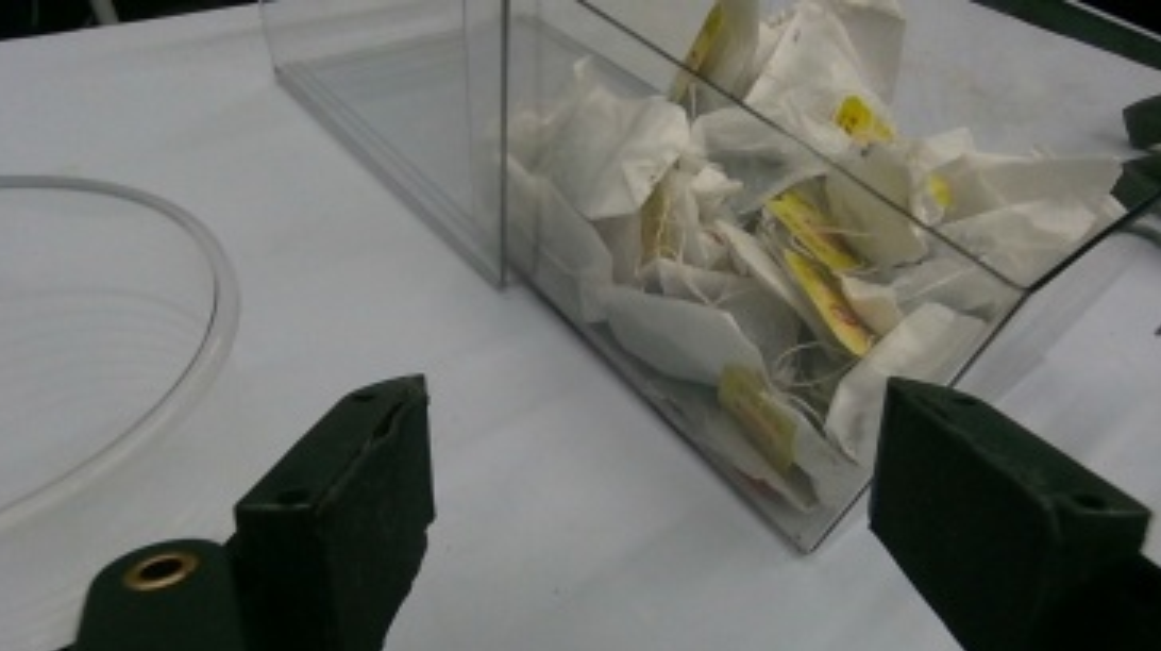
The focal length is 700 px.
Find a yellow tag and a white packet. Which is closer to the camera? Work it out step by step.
Yellow tag: at (744, 394), depth ≈ 17.6 cm
White packet: at (923, 349), depth ≈ 15.5 cm
Compare the depths: 15.5 < 17.6
Closer: white packet
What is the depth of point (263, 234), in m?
0.250
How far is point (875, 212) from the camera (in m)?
0.168
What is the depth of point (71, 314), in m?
0.216
